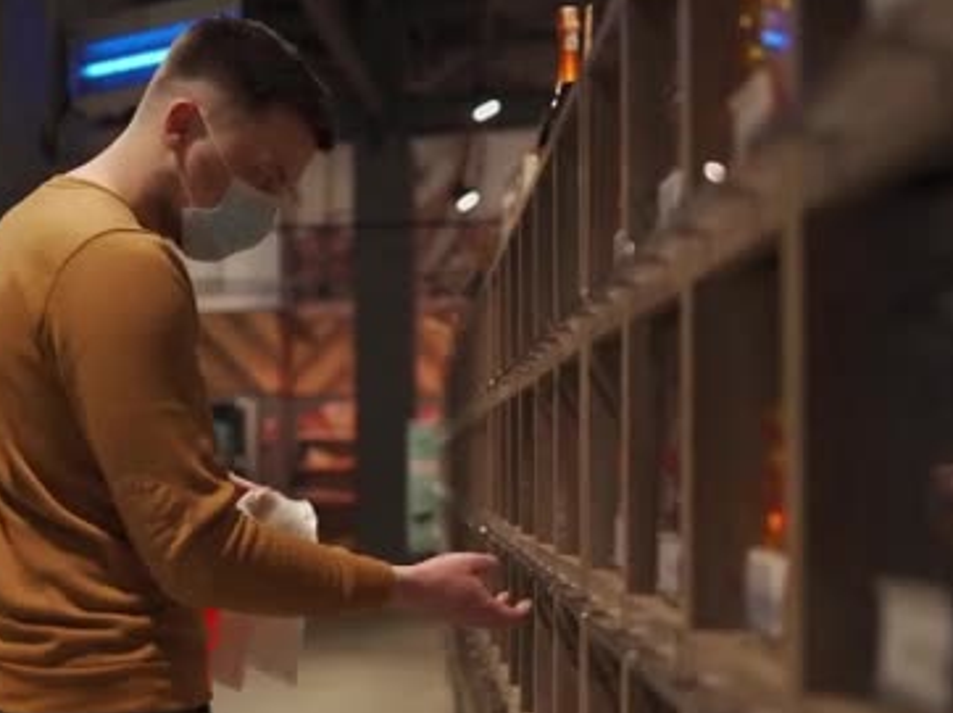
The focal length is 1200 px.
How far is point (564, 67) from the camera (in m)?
2.451
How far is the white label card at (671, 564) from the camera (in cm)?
132.2
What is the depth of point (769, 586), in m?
0.968
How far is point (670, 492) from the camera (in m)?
1.365
